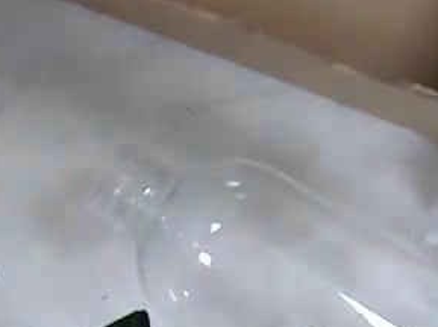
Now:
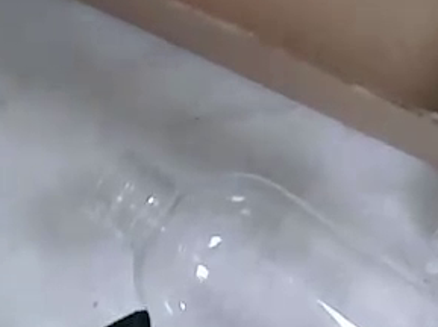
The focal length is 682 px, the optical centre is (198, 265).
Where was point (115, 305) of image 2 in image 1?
[122, 296]
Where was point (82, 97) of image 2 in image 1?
[76, 95]
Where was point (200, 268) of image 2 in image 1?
[203, 255]
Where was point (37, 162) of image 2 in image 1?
[36, 163]
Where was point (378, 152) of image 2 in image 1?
[372, 127]
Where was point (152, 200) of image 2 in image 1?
[148, 191]
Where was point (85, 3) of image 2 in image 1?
[72, 2]
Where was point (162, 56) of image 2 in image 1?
[151, 49]
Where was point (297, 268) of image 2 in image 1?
[299, 249]
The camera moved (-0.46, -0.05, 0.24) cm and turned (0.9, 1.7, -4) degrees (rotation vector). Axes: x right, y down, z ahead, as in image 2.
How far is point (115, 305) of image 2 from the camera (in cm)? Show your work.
In image 1: (122, 296)
Lens distortion: small
Corrected for the turn = (122, 296) rotated by (-0.9, -1.7, 4) degrees = (99, 301)
Parallax in x = 99 - 115 = -16 px
Pixels from centre = 99 - 198 = -99 px
Depth = (focal length * move right - pixels from centre * move ahead) / parallax = (682 * (-0.46) - (-99) * 0.24) / (-16) = (-313.72 - (-23.76)) / (-16) = -289.96 / (-16) = 18.1 cm
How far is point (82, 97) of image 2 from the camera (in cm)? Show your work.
In image 1: (76, 95)
Lens distortion: small
Corrected for the turn = (76, 95) rotated by (-0.9, -1.7, 4) degrees = (67, 97)
Parallax in x = 67 - 82 = -15 px
Pixels from centre = 67 - 198 = -131 px
Depth = (focal length * move right - pixels from centre * move ahead) / parallax = (682 * (-0.46) - (-131) * 0.24) / (-15) = (-313.72 - (-31.44)) / (-15) = -282.28 / (-15) = 18.8 cm
